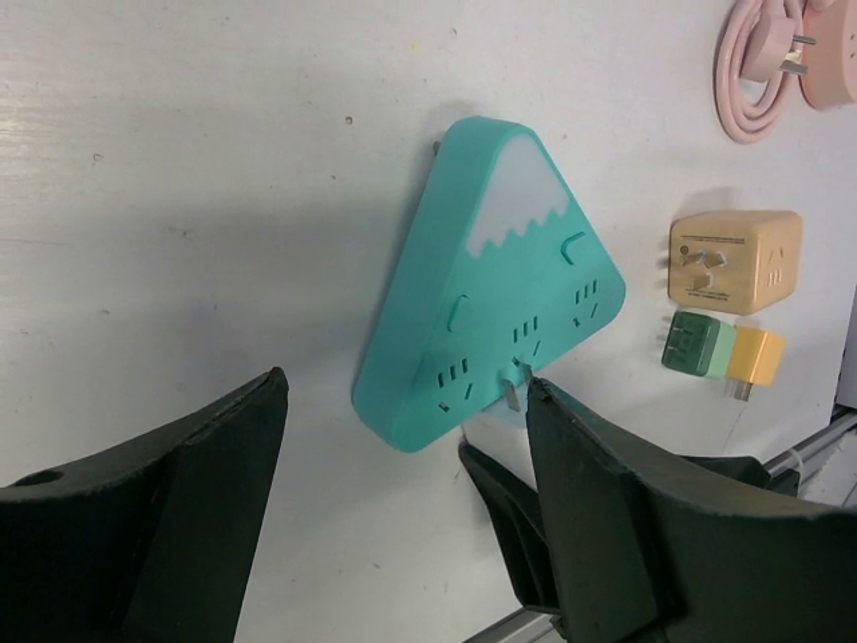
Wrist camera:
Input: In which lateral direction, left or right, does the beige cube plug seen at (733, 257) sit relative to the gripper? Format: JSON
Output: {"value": "right"}
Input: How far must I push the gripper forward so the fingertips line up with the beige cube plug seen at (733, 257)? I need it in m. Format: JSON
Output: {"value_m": 0.149}
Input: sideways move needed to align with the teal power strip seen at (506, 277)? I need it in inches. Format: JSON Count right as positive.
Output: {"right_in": 1.5}
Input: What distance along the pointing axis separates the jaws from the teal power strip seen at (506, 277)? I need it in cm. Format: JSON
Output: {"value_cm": 6.8}
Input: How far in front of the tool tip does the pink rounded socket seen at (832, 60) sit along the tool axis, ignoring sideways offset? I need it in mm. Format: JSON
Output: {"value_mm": 313}
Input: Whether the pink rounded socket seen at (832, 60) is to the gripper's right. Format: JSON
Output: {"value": true}
